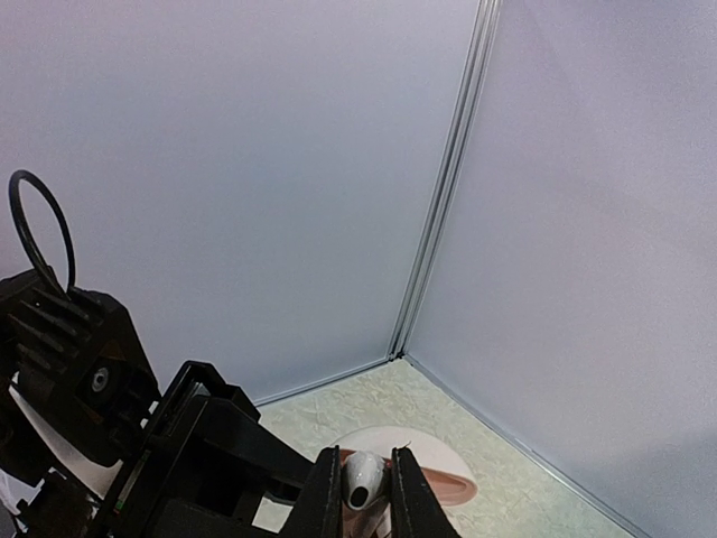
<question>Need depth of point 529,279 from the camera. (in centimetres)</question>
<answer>The depth is 66.7 cm.</answer>
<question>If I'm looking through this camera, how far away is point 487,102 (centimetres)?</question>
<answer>68.4 cm, roughly.</answer>
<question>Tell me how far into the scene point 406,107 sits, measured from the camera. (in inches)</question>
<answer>Close to 25.1 in.</answer>
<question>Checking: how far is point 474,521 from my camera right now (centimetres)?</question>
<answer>Somewhere near 49.9 cm.</answer>
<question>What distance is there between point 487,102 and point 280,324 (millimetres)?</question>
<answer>That's roughly 585 mm.</answer>
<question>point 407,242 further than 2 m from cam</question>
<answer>no</answer>
